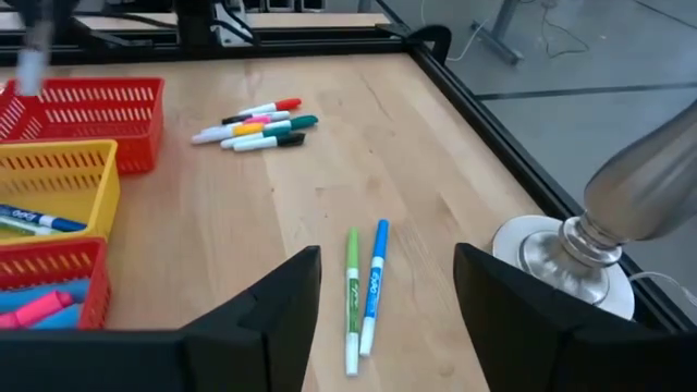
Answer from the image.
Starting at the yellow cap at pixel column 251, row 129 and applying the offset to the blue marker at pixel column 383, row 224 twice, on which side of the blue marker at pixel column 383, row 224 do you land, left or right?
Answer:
Right
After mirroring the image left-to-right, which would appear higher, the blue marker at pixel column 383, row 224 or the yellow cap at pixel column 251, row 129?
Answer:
The yellow cap
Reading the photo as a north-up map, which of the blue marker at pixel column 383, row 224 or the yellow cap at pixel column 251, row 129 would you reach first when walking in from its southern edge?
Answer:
The blue marker
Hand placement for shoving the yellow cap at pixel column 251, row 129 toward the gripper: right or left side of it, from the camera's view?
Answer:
Left
